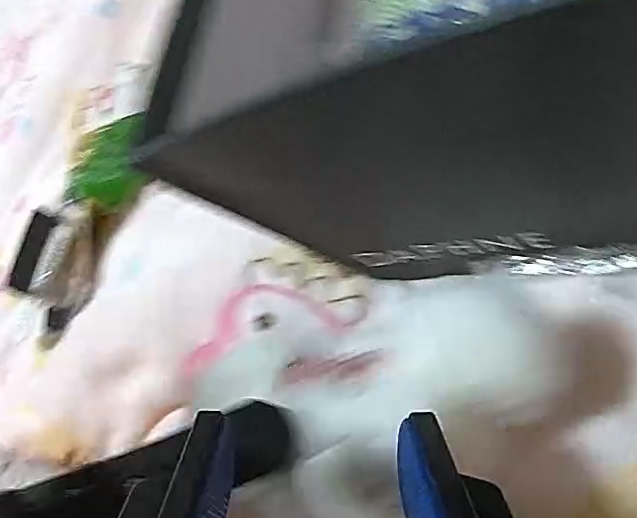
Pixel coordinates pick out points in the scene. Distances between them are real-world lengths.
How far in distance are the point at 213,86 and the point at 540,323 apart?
0.390ft

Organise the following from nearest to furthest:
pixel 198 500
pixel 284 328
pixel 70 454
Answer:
pixel 198 500
pixel 284 328
pixel 70 454

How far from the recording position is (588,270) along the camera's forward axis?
16.5 cm

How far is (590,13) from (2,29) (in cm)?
105.0

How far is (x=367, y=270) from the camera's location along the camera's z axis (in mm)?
206

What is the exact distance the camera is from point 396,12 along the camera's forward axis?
20.9 cm

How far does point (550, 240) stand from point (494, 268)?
0.103 ft

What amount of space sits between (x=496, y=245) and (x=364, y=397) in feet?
0.230

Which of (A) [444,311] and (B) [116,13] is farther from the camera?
(B) [116,13]

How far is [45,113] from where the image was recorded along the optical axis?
0.504 m

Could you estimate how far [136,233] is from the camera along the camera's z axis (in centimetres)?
33.1

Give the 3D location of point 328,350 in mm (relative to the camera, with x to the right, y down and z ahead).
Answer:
(4, 32, 214)

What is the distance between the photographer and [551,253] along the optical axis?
16.4 cm

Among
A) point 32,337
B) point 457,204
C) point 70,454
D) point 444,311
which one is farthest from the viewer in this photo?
point 32,337

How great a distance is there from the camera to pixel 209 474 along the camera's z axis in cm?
9.8

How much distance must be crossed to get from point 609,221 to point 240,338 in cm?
14.4

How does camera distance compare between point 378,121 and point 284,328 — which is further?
point 284,328

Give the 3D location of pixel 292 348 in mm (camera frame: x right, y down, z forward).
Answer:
(-9, 32, 220)

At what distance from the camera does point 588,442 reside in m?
0.141

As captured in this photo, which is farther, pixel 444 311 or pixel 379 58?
pixel 444 311

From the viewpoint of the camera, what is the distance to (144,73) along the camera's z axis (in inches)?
17.08

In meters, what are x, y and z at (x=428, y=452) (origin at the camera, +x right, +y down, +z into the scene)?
(0.018, 0.032, 0.098)

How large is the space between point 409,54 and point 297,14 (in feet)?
0.417
